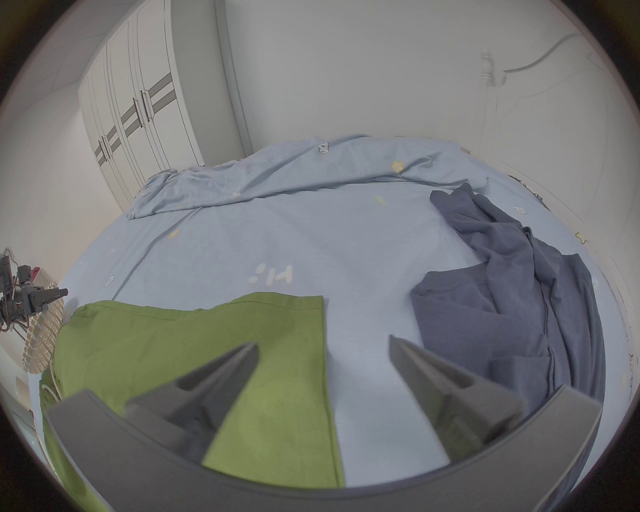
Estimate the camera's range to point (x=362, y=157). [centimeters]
Somewhere near 37.1 cm.
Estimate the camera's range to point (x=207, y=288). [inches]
Looks like 7.4 in.
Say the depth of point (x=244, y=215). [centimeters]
31.5 cm.
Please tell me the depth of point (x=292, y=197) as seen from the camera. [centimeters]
I'd say 34.7 cm.
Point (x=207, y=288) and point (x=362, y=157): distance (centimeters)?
About 40.9 cm apart.
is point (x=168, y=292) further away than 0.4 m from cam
No
